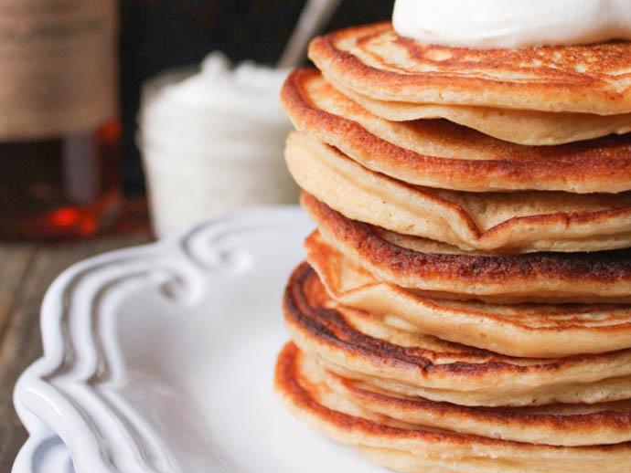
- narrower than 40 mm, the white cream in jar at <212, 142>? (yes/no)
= no
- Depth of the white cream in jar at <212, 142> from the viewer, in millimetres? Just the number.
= 521
